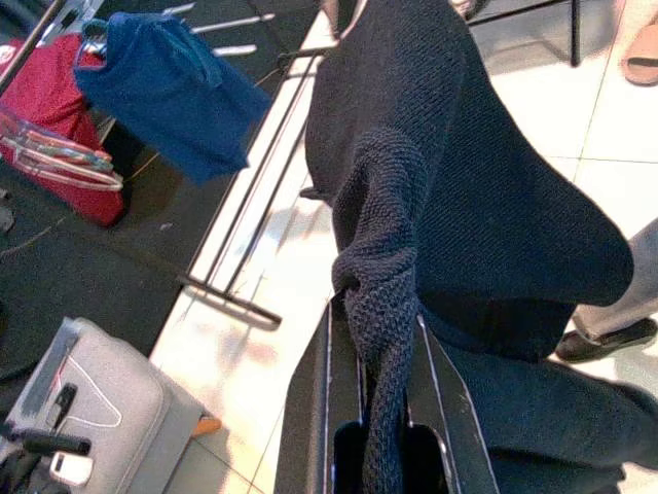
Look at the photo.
The knit fabric at pixel <386, 257> sits 7.7 centimetres from the camera.
The point at <590, 53> sits 108.5 centimetres from the camera.
The point at <162, 381> sits 97.8 centimetres from the camera.
The point at <25, 418> sits 98.5 centimetres from the camera.
